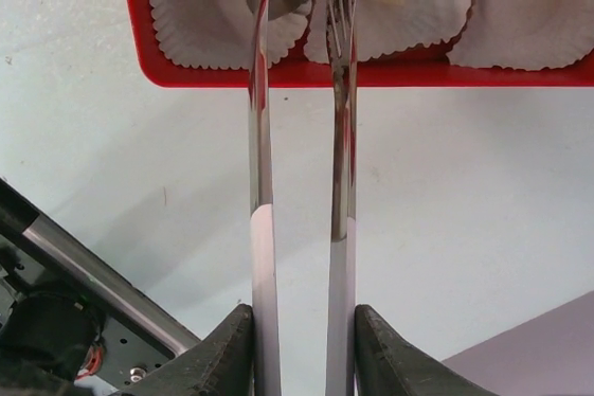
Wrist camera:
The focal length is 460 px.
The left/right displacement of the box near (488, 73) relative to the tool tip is 4 inches to the right.
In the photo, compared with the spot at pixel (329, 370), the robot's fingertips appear higher.
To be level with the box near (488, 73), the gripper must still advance 6 inches.
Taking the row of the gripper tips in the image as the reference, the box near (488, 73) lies above it.
